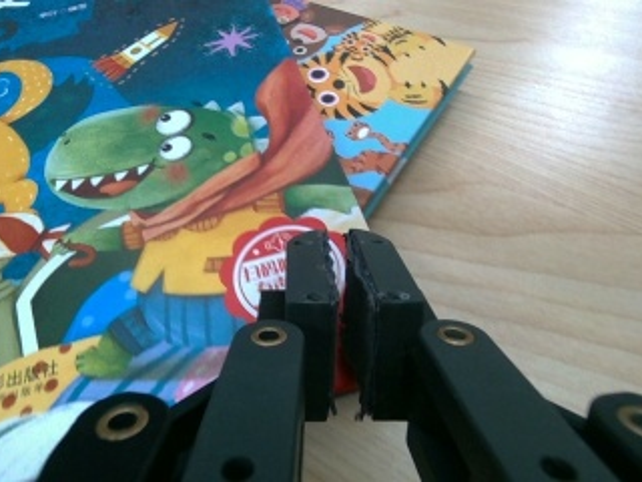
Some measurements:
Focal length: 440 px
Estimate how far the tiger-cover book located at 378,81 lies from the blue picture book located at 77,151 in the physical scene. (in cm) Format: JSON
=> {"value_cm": 11.5}
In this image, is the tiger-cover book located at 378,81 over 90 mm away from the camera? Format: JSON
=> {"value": true}
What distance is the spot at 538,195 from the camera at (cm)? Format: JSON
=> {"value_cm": 16.5}
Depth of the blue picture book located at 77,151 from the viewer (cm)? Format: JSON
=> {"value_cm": 14.8}
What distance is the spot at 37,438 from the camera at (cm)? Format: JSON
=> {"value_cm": 9.9}
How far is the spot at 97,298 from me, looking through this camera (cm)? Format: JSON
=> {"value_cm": 11.8}
